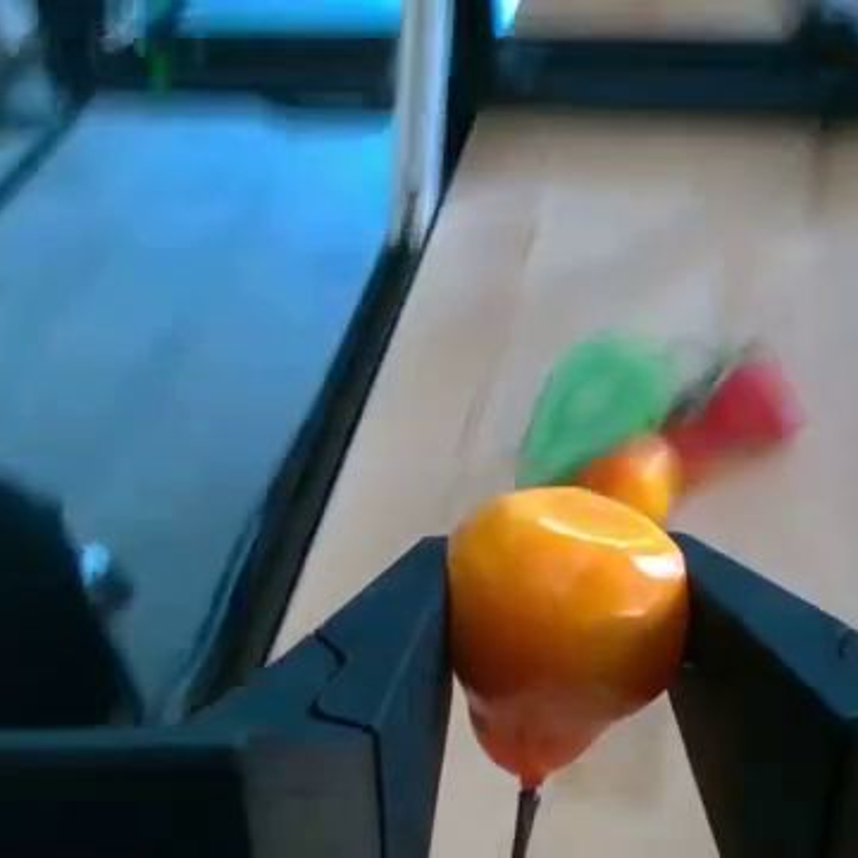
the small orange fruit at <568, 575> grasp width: 3.0 centimetres
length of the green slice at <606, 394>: 6.4 centimetres
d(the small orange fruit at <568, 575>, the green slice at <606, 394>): 19.9 centimetres
